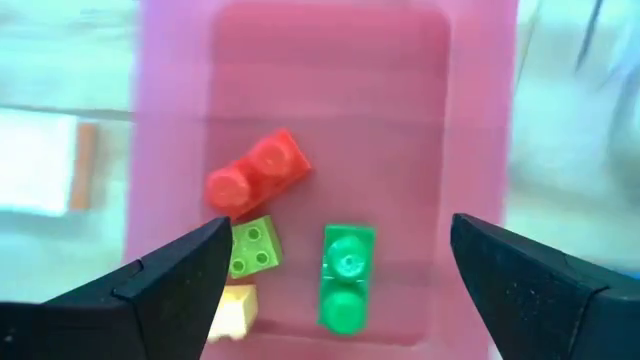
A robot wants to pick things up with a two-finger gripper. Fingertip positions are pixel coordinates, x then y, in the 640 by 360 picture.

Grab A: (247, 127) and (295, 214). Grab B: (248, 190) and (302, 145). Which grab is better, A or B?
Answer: A

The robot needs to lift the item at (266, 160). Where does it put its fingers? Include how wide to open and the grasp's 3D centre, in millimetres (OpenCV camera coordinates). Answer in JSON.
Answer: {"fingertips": [[243, 144], [283, 208]], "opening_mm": 52, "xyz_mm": [-38, -2, 221]}

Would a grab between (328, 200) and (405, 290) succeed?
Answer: No

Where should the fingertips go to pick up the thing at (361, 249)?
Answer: [[306, 265], [382, 273]]

